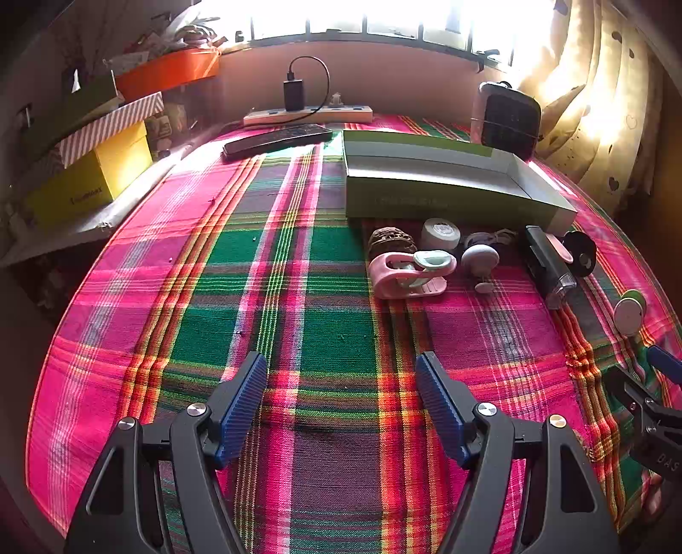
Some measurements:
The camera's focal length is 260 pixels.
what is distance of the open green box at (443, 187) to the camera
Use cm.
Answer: Approximately 17.5 cm
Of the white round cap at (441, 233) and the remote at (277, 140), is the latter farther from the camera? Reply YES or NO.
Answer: YES
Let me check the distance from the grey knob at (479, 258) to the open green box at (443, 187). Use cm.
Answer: Approximately 6.3 cm
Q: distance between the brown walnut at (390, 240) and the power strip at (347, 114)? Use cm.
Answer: Approximately 41.1 cm
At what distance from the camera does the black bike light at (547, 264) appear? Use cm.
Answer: Approximately 14.3 cm
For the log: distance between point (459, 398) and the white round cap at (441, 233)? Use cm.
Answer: Approximately 11.6 cm
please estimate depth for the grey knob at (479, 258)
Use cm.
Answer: Approximately 14.9 cm
